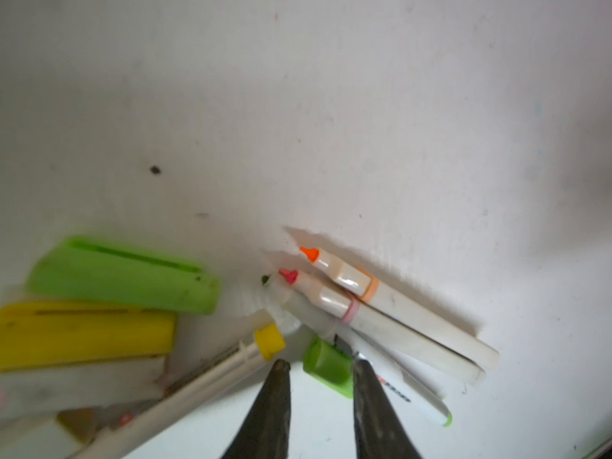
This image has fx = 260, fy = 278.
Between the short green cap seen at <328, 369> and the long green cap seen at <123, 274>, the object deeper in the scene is the short green cap.
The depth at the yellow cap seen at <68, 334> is 7.0 centimetres.
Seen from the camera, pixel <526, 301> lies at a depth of 13.8 centimetres.
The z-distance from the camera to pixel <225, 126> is 7.4 centimetres.
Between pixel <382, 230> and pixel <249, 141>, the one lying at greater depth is pixel <382, 230>.
